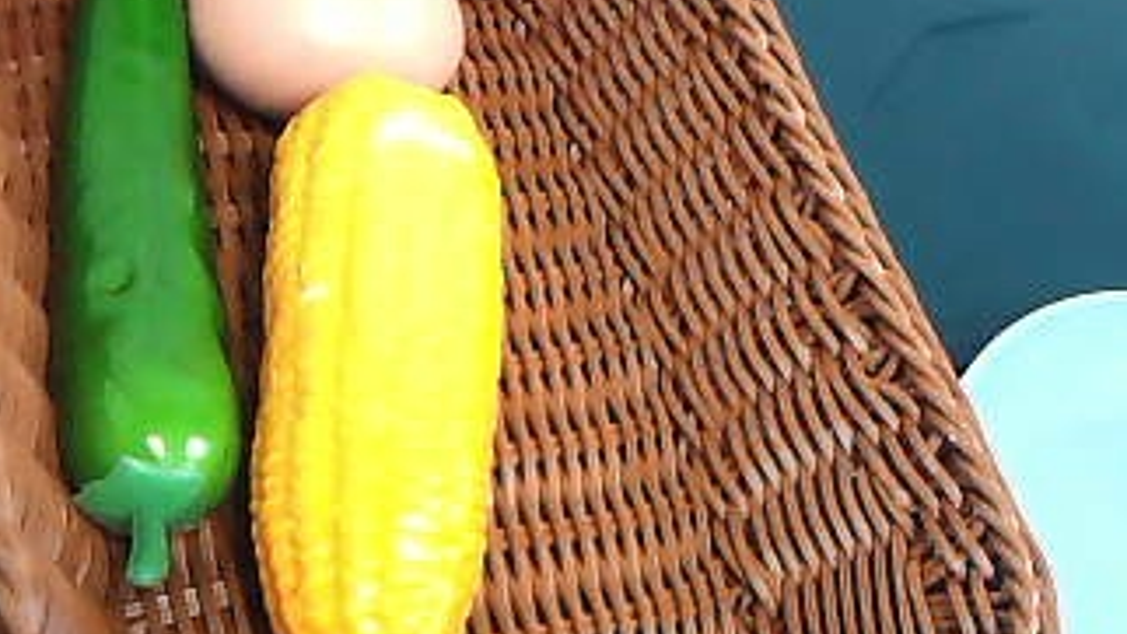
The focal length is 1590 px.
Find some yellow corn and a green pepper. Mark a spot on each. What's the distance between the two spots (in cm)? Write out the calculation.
Yellow corn: pixel (383, 285), depth ~ 30.0 cm
Green pepper: pixel (141, 362), depth ~ 28.9 cm
Difference in the image plane ~ 4.4 cm
Depth difference = 30.0 - 28.9 = 1.1 cm
Distance = sqrt(difference in the image plane**2 + depth difference**2) = sqrt(4.4**2 + 1.1**2) = 4.5 cm
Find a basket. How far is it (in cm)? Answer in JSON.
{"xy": [764, 600], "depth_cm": 35.3}
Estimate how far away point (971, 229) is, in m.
0.466
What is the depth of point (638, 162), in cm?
39.4
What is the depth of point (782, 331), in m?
0.358
